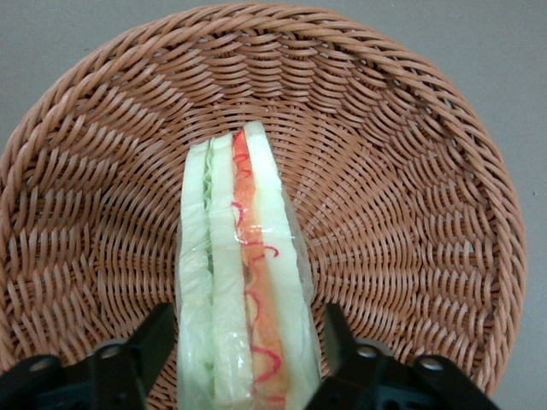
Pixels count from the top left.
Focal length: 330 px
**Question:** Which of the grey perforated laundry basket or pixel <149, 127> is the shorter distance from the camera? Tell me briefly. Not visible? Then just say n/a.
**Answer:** n/a

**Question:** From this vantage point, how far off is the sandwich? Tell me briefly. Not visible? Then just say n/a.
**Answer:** Approximately 5.1 inches.

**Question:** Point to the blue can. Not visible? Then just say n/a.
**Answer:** n/a

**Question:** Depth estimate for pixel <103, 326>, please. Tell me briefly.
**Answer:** I'd say 8.5 inches.

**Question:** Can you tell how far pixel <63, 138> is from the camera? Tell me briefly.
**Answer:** Depth: 6.9 inches.

